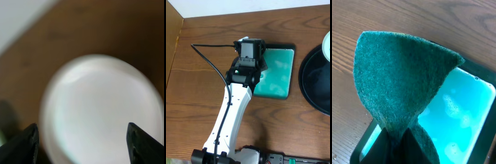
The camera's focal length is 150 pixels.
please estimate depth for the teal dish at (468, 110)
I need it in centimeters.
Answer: roughly 30.4 centimetres
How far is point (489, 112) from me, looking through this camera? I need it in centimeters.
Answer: roughly 30.4 centimetres
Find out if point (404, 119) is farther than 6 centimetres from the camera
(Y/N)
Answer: Y
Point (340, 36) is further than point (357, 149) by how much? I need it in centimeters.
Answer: roughly 6.7 centimetres
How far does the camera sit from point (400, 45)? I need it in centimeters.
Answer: roughly 8.4 centimetres
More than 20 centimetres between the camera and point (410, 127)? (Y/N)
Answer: N
